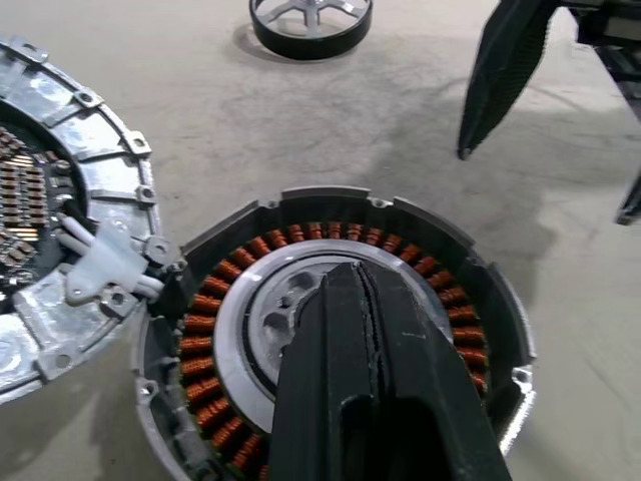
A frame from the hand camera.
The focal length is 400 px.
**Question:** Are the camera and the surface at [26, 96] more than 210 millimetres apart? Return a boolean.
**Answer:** false

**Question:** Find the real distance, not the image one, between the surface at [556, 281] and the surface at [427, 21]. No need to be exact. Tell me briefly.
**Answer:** Best guess: 217 millimetres.

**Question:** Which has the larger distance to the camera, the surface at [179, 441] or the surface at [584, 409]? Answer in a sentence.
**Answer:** The surface at [584, 409] lies farther out.

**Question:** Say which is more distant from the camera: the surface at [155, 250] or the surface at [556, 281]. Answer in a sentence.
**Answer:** That's the surface at [556, 281].

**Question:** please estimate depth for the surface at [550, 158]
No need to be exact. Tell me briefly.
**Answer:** 185 millimetres.

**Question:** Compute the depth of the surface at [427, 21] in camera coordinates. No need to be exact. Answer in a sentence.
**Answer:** That's 274 millimetres.

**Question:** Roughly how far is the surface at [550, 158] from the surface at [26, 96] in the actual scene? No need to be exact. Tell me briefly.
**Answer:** approx 205 millimetres

